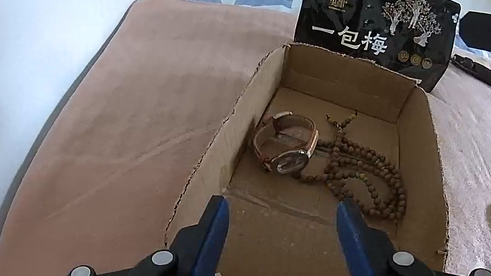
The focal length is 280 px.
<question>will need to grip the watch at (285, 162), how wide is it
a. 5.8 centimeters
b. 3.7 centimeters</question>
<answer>a. 5.8 centimeters</answer>
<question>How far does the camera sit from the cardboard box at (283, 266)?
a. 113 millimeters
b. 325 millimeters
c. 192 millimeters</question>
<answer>c. 192 millimeters</answer>
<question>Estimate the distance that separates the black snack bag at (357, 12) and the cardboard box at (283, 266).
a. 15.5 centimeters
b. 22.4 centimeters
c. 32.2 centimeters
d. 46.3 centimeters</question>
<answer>c. 32.2 centimeters</answer>
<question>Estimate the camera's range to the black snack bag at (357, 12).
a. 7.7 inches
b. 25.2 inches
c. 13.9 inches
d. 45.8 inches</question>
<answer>c. 13.9 inches</answer>
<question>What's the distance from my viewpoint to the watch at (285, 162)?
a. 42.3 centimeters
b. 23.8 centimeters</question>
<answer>b. 23.8 centimeters</answer>
